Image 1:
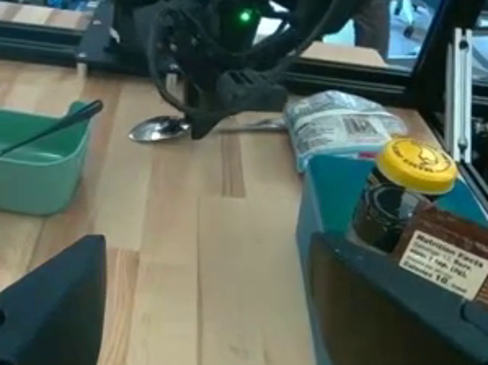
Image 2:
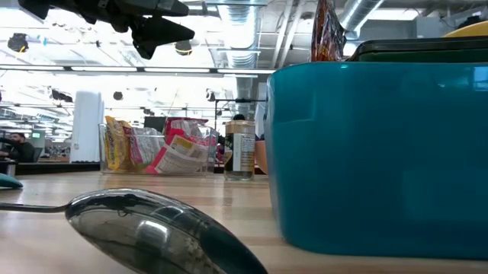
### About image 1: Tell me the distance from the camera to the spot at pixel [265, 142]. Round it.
56 cm.

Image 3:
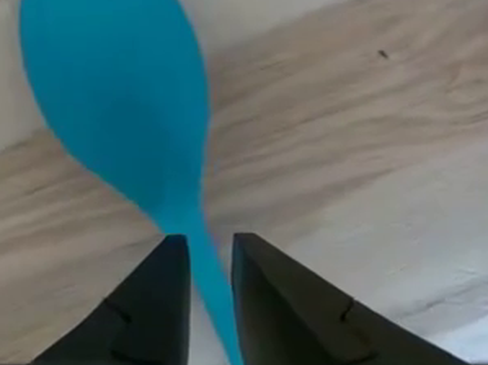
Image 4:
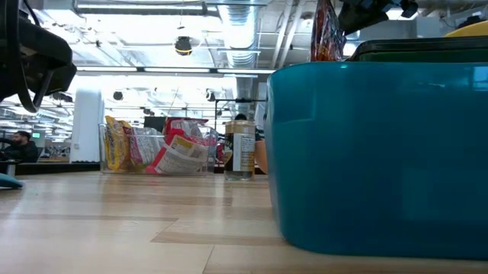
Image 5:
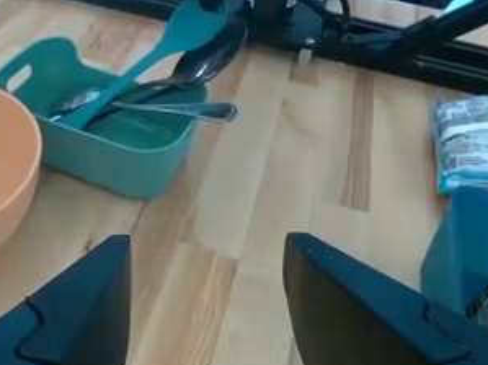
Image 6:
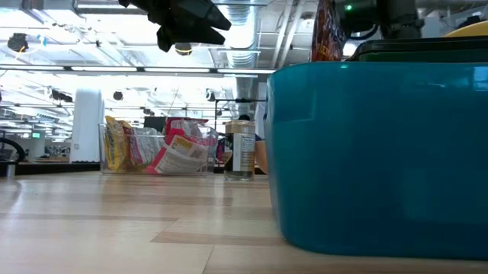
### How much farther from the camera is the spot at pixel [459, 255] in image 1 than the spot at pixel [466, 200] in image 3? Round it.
13 cm.

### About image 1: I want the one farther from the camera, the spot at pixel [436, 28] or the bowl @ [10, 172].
The spot at pixel [436, 28].

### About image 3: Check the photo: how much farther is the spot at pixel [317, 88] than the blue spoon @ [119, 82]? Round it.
2 cm.

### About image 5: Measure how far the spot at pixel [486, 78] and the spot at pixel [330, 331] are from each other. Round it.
56 cm.

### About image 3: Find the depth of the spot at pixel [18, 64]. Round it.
12 cm.

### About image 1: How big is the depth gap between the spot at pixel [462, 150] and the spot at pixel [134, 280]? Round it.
23 cm.

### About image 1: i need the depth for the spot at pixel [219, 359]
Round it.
34 cm.

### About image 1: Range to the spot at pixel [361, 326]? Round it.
9 cm.

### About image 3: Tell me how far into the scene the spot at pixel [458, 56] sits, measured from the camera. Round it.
15 cm.

